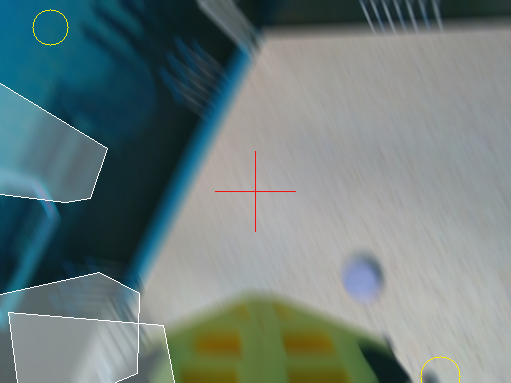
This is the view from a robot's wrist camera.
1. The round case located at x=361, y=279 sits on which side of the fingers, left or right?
right
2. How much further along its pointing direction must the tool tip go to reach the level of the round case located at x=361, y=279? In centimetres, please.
24.4 cm
